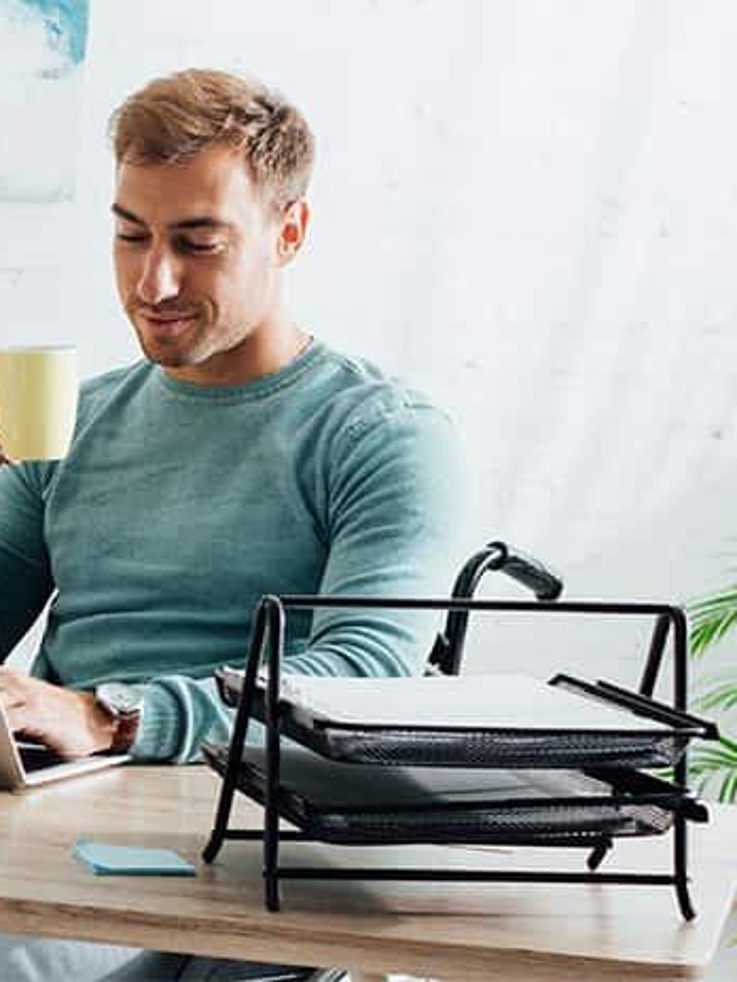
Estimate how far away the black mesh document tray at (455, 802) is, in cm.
205.6
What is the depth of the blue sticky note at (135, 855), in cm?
208.7
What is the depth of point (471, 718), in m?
2.01
